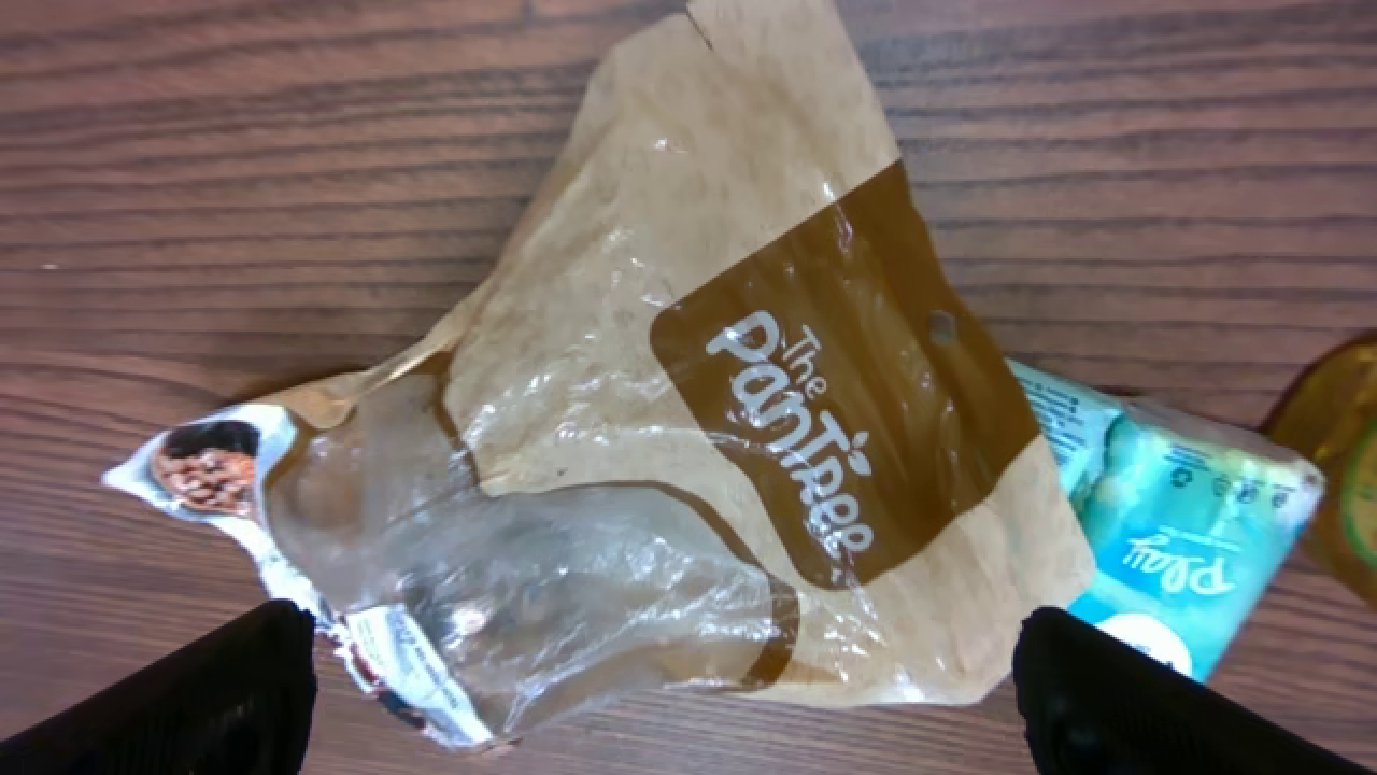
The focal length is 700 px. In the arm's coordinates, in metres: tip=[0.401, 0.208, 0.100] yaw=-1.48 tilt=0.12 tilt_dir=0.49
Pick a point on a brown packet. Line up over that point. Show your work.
Brown packet: pixel (685, 476)
Going straight down, the gripper lands at: (694, 481)
Gap right in the picture ≈ -0.002 m
Gap up in the picture ≈ 0.000 m
Picture right, in the arm's axes = (cos(yaw), sin(yaw)) = (cos(-1.48), sin(-1.48)) = (0.091, -0.996)
Picture up, in the arm's axes = (-sin(yaw), cos(yaw)) = (0.996, 0.091)
Move = gap right × picture right + gap up × picture up = -0.002 × (0.091, -0.996) + 0.000 × (0.996, 0.091) = (0.000, 0.002) m
Goal = tip + move = (0.401, 0.208) + (0.000, 0.002) = (0.401, 0.210) m
Distance to move = √(0.000² + 0.002²) = 0.002 m
Already lined up (within 0.02 m)? 0.002 < 0.02, so yes
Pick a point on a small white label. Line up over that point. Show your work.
Small white label: pixel (394, 646)
Going straight down, the gripper lands at: (694, 481)
Gap right in the picture ≈ -0.081 m
Gap up in the picture ≈ -0.065 m
Picture right, in the arm's axes = (cos(yaw), sin(yaw)) = (cos(-1.48), sin(-1.48)) = (0.091, -0.996)
Picture up, in the arm's axes = (-sin(yaw), cos(yaw)) = (0.996, 0.091)
Move = gap right × picture right + gap up × picture up = -0.081 × (0.091, -0.996) + (-0.065) × (0.996, 0.091) = (-0.072, 0.075) m
Goal = tip + move = (0.401, 0.208) + (-0.072, 0.075) = (0.329, 0.283) m
Distance to move = √((-0.072)² + 0.075²) = 0.104 m
Already lined up (within 0.02 m)? 0.104 ≥ 0.02, so no
